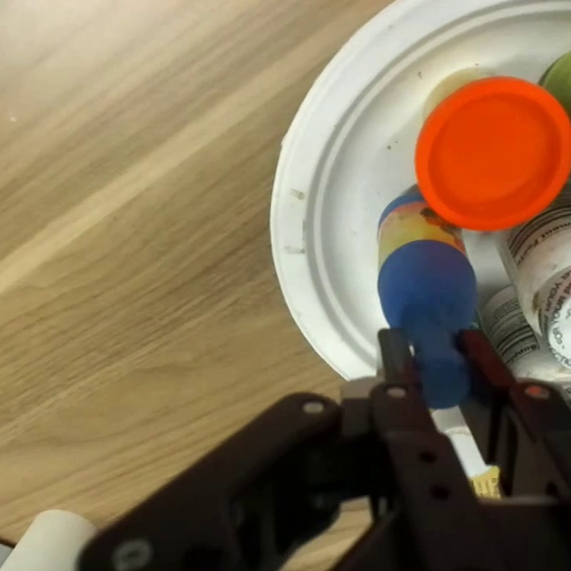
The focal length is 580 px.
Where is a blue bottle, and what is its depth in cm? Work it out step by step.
Location: (426, 272)
Edges: (383, 313), (476, 282)
Span in the image = √((476 − 383)² + (313 − 282)²) = 98 px
True span ≈ 3.2 cm
Depth = focal length × true span / span in the image = 580 × 3.2 / 98 = 18.9 cm
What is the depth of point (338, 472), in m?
0.120
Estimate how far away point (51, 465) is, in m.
0.364
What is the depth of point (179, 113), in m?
0.243
